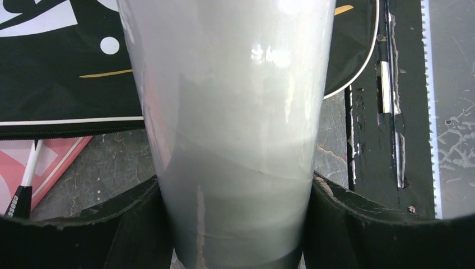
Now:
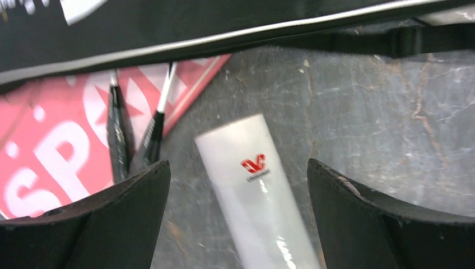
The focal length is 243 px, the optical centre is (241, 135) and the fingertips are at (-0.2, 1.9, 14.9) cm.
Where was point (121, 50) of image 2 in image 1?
out of view
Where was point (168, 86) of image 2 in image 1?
[35, 156]
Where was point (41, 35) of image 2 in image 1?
out of view
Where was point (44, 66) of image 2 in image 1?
out of view
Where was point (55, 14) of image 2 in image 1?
out of view
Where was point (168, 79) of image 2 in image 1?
[34, 150]
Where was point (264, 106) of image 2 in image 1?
[145, 162]
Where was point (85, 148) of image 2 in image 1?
out of view
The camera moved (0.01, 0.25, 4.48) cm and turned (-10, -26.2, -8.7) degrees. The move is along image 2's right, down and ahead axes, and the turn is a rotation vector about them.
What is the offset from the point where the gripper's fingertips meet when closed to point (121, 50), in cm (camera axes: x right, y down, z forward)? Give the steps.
In image 1: out of view, so can't triangulate
Estimated depth ≈ 22.1 cm
Right of the camera = (x - centre x) * depth / focal length = (121 - 241) * 22.1 / 243 = -10.9 cm
Down from the camera = (y - centre y) * depth / focal length = (50 - 135) * 22.1 / 243 = -7.7 cm
From the fingertips = (right, down, depth) - fingertips = (-10.9, -7.7, 22.1) - (-0.2, 1.9, 14.9) = (-10.7, -9.6, 7.2) cm
Between the fingers? no
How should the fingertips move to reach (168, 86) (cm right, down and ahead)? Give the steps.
In image 1: (35, 156)
Lens distortion: small, but the parallax is too slight for a reliable depth
Estimated depth ≈ 22.7 cm
Right of the camera = (x - centre x) * depth / focal length = (168 - 241) * 22.7 / 243 = -6.8 cm
Down from the camera = (y - centre y) * depth / focal length = (86 - 135) * 22.7 / 243 = -4.6 cm
From the fingertips = (right, down, depth) - fingertips = (-6.8, -4.6, 22.7) - (-0.2, 1.9, 14.9) = (-6.6, -6.5, 7.8) cm
Between the fingers? no
